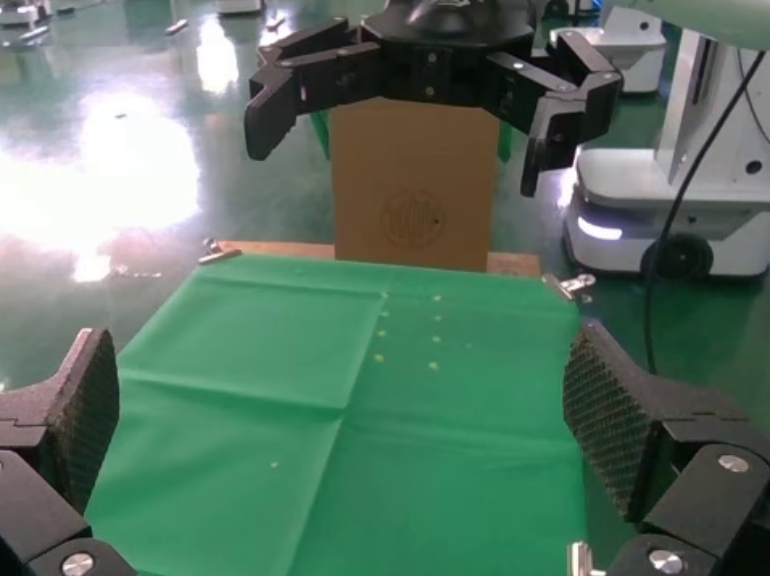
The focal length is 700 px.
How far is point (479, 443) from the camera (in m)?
0.725
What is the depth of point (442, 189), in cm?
141.1
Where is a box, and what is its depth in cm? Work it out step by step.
Pixel: (414, 150)
Endpoints: (331, 176), (493, 190)
Span in the image = sqrt((493 - 331)^2 + (190 - 176)^2) = 163 px
True span ≈ 32.6 cm
Depth = focal length * true span / span in the image = 700 * 32.6 / 163 = 140.0 cm
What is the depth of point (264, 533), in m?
0.631
